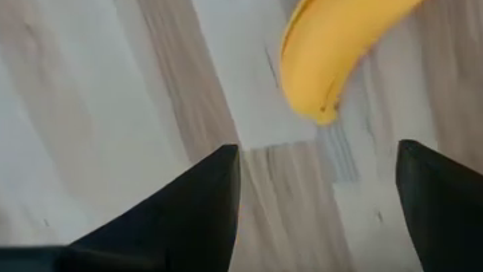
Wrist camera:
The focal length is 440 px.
end effector move to the yellow banana @ (359, 22) (L/R, U/D, F/B) = 2cm right, 2cm up, 8cm forward
